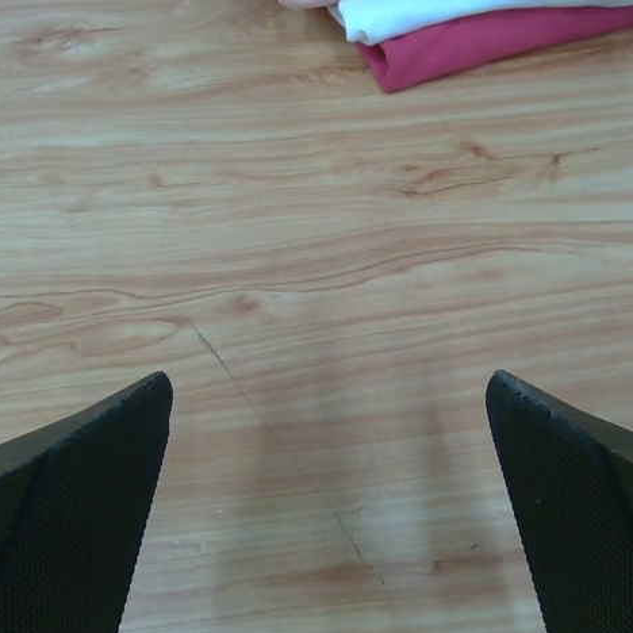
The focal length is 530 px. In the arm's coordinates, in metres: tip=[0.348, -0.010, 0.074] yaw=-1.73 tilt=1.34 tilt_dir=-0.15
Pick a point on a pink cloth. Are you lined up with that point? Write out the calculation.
Pink cloth: at (438, 50)
Spot straight below the gripper: (333, 445)
Gap right in the image ≈ 0.054 m
Gap up in the image ≈ 0.198 m
Image right, in the arm's axes = (cos(yaw), sin(yaw)) = (cos(-1.73), sin(-1.73)) = (-0.159, -0.987)
Image up, in the arm's axes = (-sin(yaw), cos(yaw)) = (0.987, -0.159)
Move = gap right * image right + gap up * image up = 0.054 * (-0.159, -0.987) + 0.198 * (0.987, -0.159) = (0.187, -0.085) m
New position = tip + move = (0.348, -0.010) + (0.187, -0.085) = (0.535, -0.095) m
Distance to move = sqrt(0.187^2 + (-0.085)^2) = 0.205 m
Lined up (within 0.02 m)? 0.205 >= 0.02, so no
